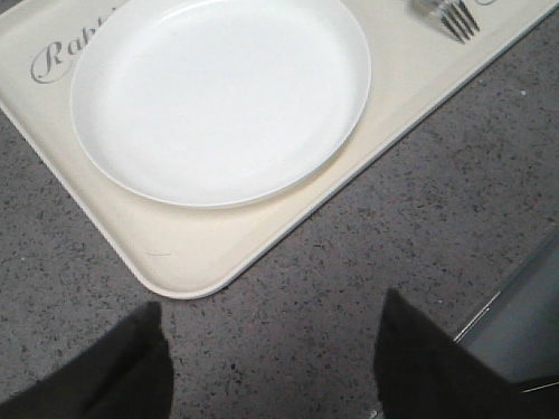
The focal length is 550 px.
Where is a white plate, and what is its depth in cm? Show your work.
Location: (221, 86)
Opposite edges: (72, 89), (368, 89)
Span in the image = 368 - 72 = 296 px
Real span ≈ 18.2 cm
Distance from the camera = focal length * real span / span in the image = 550 * 18.2 / 296 = 33.8 cm
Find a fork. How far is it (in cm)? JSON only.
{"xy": [435, 0], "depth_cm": 34.8}
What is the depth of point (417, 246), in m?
0.292
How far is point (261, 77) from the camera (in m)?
0.350
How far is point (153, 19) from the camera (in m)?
0.374
